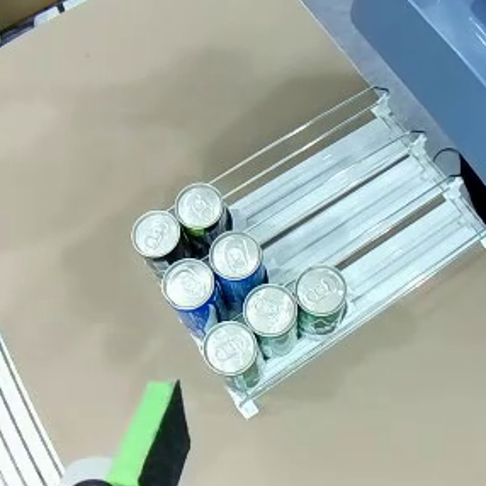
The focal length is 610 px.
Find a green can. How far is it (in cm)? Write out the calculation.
Location: (320, 289)
Edge pixels: (298, 299), (345, 299)
Size in the image = 345 − 298 = 47 px
Physical size ≈ 4.5 cm
Depth = focal length × physical size ÷ size in the image = 610 × 4.5 ÷ 47 = 58.4 cm
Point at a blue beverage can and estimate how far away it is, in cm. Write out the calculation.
Location: (237, 260)
Edge pixels: (216, 279), (263, 265)
Size in the image = √((263 − 216)² + (279 − 265)²) = 49 px
Physical size ≈ 4.8 cm
Depth = focal length × physical size ÷ size in the image = 610 × 4.8 ÷ 49 = 59.8 cm
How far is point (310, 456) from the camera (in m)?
0.656
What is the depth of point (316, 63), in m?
0.847
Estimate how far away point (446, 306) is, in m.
0.726
